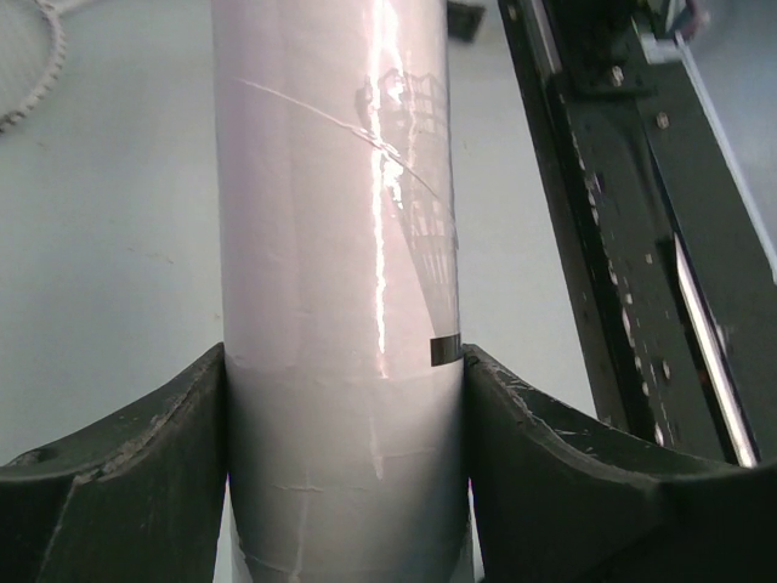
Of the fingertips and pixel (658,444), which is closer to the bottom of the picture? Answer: pixel (658,444)
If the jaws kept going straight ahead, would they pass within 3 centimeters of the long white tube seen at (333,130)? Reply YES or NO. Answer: NO
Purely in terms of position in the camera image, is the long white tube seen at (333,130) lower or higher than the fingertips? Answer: higher
